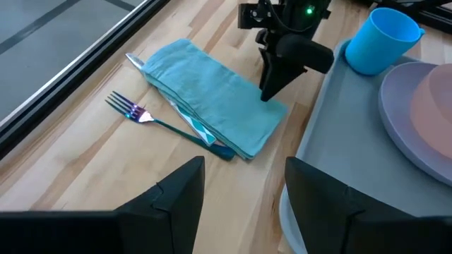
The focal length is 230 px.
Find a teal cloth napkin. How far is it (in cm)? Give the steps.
Pixel: (209, 91)
Endpoints: (153, 55), (269, 135)
Span in the image = sqrt((269 - 153)^2 + (135 - 55)^2) = 141 px
Physical span ≈ 24.0 cm
Depth = focal length * physical span / span in the image = 230 * 24.0 / 141 = 39.1 cm
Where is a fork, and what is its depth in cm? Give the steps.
Pixel: (131, 110)
Endpoints: (108, 98), (231, 158)
Span in the image = sqrt((231 - 108)^2 + (158 - 98)^2) = 137 px
Physical span ≈ 21.2 cm
Depth = focal length * physical span / span in the image = 230 * 21.2 / 137 = 35.6 cm
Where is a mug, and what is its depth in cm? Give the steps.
Pixel: (377, 32)
Endpoints: (363, 26), (398, 58)
Span in the image = sqrt((398 - 363)^2 + (58 - 26)^2) = 47 px
Physical span ≈ 8.5 cm
Depth = focal length * physical span / span in the image = 230 * 8.5 / 47 = 41.6 cm
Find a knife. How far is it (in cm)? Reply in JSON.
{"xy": [198, 128], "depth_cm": 34.3}
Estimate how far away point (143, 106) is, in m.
0.356
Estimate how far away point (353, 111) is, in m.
0.403
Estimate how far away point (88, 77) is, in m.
0.367
